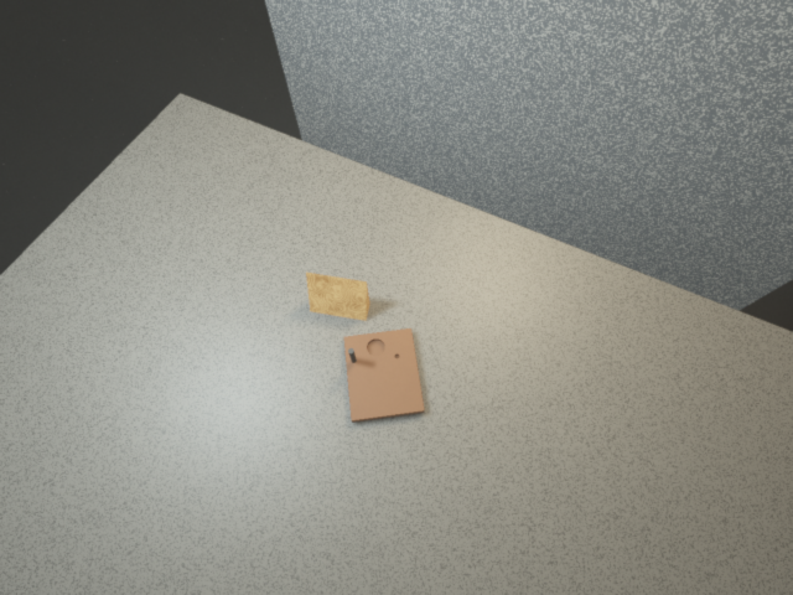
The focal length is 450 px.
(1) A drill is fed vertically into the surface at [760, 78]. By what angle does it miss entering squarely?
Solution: ~90 degrees
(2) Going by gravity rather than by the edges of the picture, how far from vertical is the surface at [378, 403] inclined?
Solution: ~90 degrees
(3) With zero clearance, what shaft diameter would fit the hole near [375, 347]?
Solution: ~2 cm
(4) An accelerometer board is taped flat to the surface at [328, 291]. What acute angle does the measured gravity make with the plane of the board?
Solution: ~21 degrees
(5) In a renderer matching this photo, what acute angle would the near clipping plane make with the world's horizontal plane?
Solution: ~25 degrees
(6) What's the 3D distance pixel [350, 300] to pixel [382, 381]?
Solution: ~10 cm
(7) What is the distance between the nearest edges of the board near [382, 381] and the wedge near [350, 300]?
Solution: ~2 cm
